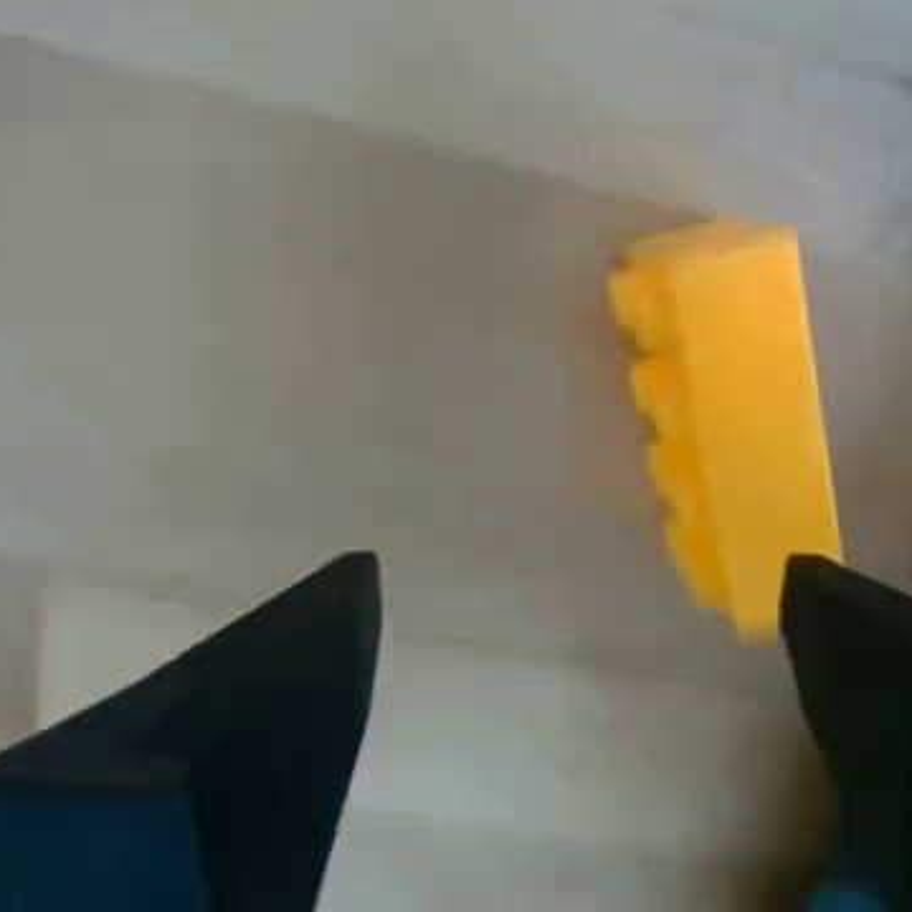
The sideways and vertical offset from the gripper's axis to the yellow block is 24 mm right and 16 mm up.
In the pointing direction, the distance still to close between the jaws and the yellow block is 25 mm.
